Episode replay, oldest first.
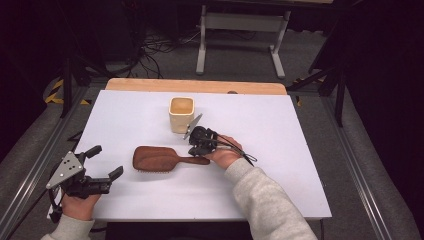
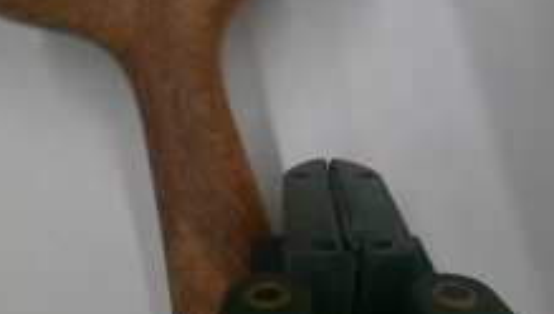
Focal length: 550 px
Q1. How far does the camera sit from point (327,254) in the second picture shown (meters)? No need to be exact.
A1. 0.08

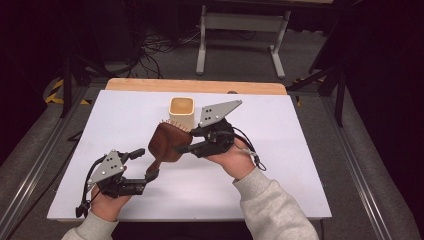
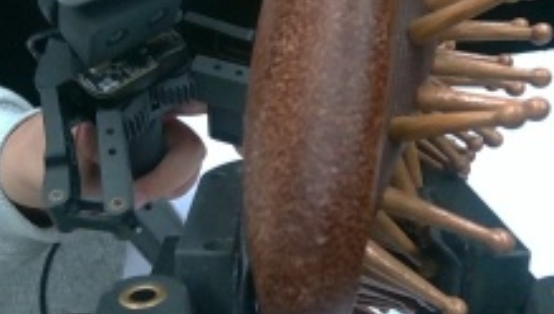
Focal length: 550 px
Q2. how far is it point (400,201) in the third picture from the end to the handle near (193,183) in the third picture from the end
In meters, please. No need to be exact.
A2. 0.06

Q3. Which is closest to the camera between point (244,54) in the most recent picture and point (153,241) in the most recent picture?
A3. point (153,241) in the most recent picture

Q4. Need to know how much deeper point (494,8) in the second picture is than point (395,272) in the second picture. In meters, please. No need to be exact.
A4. 0.06

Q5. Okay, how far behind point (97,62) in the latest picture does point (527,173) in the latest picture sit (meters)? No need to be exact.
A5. 0.17

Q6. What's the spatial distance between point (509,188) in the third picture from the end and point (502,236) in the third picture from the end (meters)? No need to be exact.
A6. 0.01

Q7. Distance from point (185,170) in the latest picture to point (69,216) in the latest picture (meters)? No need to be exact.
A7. 0.08

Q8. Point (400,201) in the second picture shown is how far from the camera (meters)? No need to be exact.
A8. 0.13

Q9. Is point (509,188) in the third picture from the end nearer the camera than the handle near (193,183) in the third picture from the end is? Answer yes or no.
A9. no

